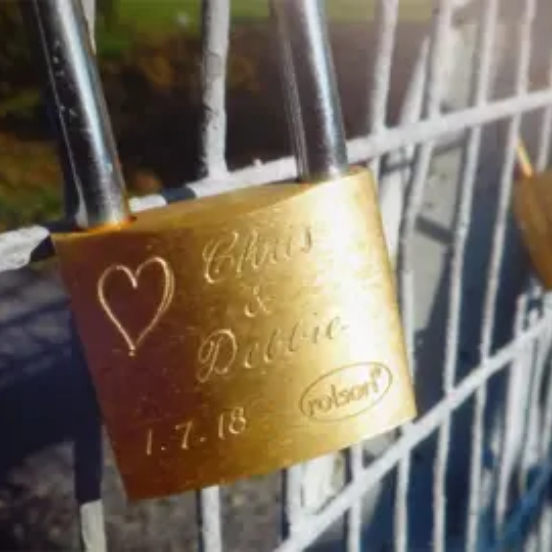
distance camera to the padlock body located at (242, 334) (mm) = 215
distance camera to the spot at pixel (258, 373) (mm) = 218
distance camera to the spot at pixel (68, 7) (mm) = 201
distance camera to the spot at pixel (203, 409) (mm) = 214
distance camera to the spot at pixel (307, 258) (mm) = 218
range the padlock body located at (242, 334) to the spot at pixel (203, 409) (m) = 0.013
